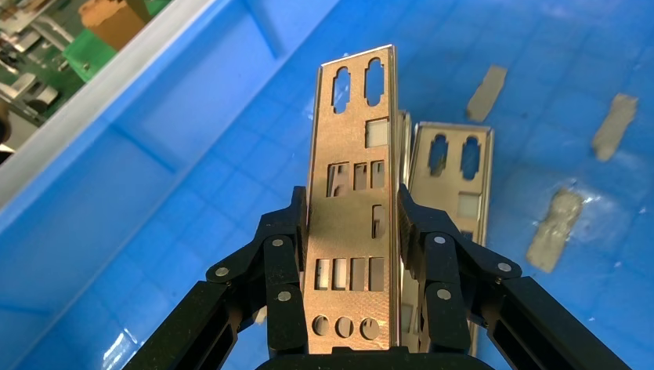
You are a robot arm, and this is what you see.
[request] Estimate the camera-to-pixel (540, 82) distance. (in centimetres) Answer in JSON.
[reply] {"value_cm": 22.0}
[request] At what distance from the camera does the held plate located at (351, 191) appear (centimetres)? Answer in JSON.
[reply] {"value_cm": 16.1}
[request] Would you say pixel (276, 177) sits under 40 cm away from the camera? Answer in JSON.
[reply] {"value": true}
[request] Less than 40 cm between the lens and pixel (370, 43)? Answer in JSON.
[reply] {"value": true}
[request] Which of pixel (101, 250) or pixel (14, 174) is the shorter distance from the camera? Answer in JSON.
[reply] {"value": "pixel (101, 250)"}
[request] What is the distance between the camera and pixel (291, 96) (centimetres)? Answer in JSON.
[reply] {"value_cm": 27.6}
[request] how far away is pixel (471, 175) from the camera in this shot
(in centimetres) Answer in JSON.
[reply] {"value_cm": 20.1}
